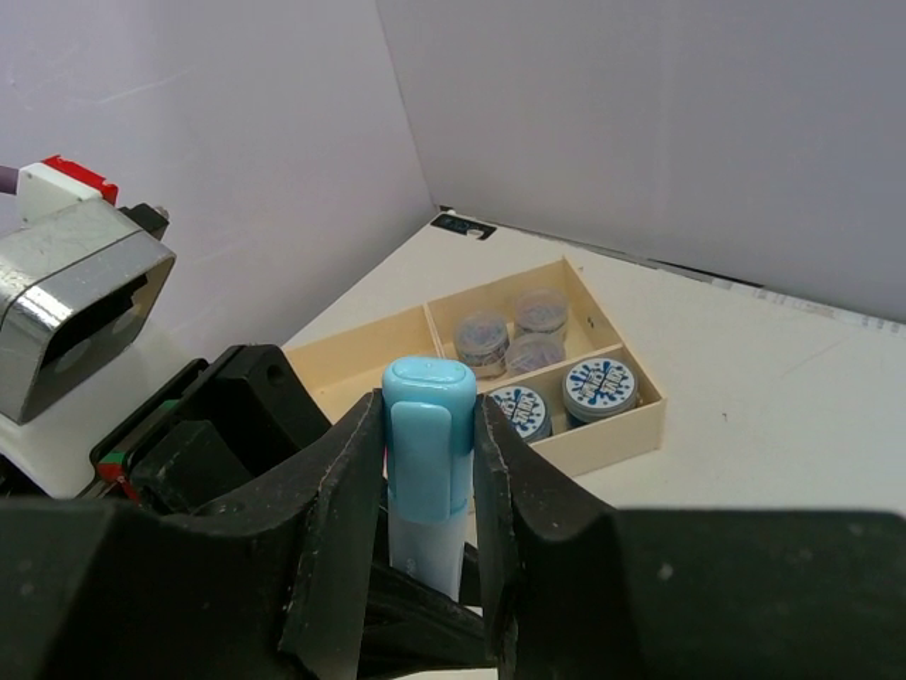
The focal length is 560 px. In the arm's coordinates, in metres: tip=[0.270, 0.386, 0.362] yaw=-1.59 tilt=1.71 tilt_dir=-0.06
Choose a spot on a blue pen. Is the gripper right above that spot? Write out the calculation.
Blue pen: at (429, 393)
Spot straight below the gripper: (430, 409)
Error right in the image ≈ 0.005 m
Error up in the image ≈ -0.010 m (as if seen from straight overhead; perspective puts the point's pixel above the landing spot)
Image right, in the arm's axes = (cos(yaw), sin(yaw)) = (cos(-1.59), sin(-1.59)) = (-0.019, -1.000)
Image up, in the arm's axes = (-sin(yaw), cos(yaw)) = (1.000, -0.019)
Move = error right × image right + error up × image up = 0.005 × (-0.019, -1.000) + (-0.010) × (1.000, -0.019) = (-0.010, -0.005) m
Goal = tip + move = (0.270, 0.386) + (-0.010, -0.005) = (0.260, 0.381) m
Distance to move = √((-0.010)² + (-0.005)²) = 0.011 m
Lined up (within 0.02 m)? 0.011 < 0.02, so yes
